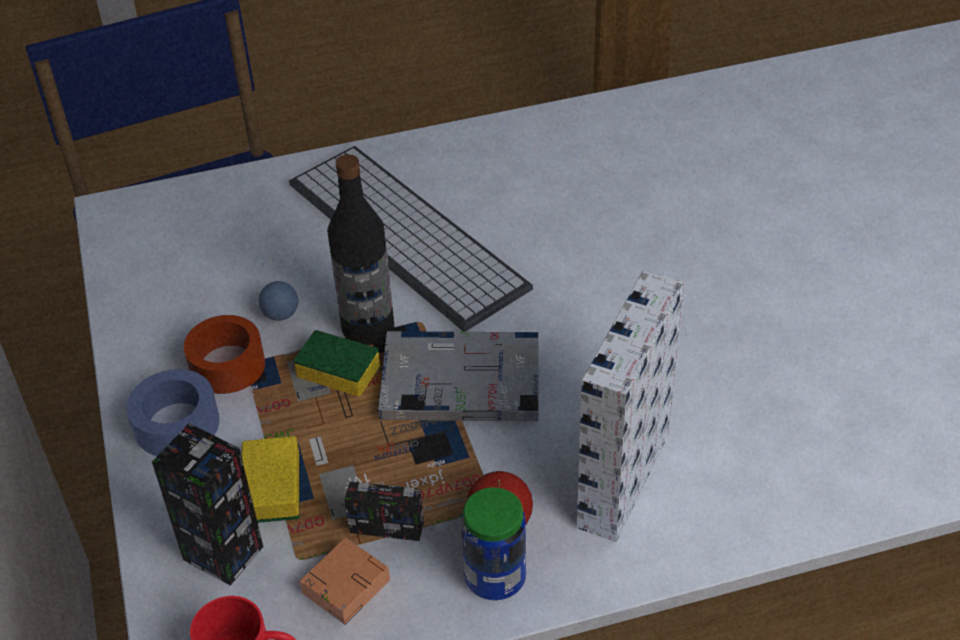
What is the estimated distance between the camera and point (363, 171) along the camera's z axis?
2208mm

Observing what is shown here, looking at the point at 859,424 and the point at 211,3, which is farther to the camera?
the point at 211,3

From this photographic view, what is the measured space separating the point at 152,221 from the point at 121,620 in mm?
976

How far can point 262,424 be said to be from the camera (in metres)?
1.869

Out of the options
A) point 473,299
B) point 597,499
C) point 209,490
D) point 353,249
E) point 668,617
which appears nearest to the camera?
point 209,490

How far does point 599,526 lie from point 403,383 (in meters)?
0.348

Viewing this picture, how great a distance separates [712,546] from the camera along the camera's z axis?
5.617ft

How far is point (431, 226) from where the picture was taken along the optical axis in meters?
2.112

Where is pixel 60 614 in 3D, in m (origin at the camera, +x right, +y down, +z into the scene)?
(-0.715, 0.502, 2.378)

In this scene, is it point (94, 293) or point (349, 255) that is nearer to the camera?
point (349, 255)

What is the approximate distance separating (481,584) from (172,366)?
0.584 m

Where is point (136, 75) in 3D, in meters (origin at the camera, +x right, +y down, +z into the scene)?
(-0.688, -0.489, 2.793)

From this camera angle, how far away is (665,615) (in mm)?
2730

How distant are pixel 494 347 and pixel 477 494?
14.07 inches

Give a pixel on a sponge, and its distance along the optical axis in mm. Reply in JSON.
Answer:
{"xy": [337, 362], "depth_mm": 1895}

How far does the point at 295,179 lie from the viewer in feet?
7.230

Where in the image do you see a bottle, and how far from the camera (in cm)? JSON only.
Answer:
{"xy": [359, 260], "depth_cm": 184.8}

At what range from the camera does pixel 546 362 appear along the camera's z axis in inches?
76.12

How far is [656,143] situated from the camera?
226.1 centimetres
